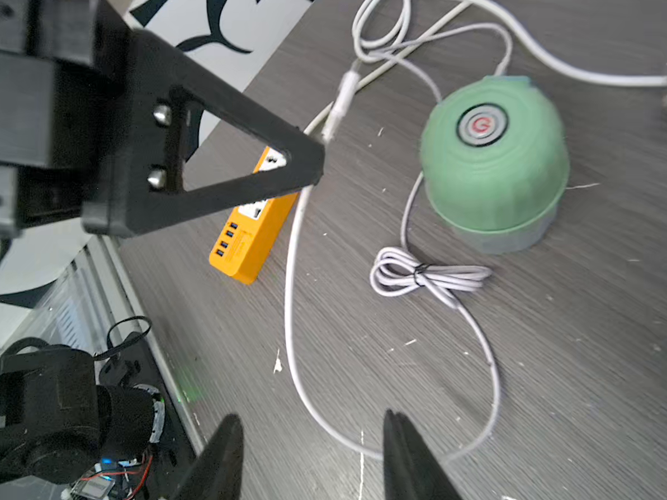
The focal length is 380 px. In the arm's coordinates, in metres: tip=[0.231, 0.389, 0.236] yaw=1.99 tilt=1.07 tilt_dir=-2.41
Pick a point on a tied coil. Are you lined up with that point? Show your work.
Tied coil: at (427, 279)
Where the gripper would land if it went straight down: (474, 443)
Gap right in the image: about -0.011 m
Gap up in the image: about 0.105 m
Image right, in the arm's axes = (cos(yaw), sin(yaw)) = (cos(1.99), sin(1.99)) = (-0.407, 0.913)
Image up, in the arm's axes = (-sin(yaw), cos(yaw)) = (-0.913, -0.407)
Move = gap right * image right + gap up * image up = -0.011 * (-0.407, 0.913) + 0.105 * (-0.913, -0.407) = (-0.091, -0.053) m
New position = tip + move = (0.231, 0.389) + (-0.091, -0.053) = (0.140, 0.336) m
Length of the move = sqrt((-0.091)^2 + (-0.053)^2) = 0.105 m
Lined up (within 0.02 m)? 0.105 >= 0.02, so no
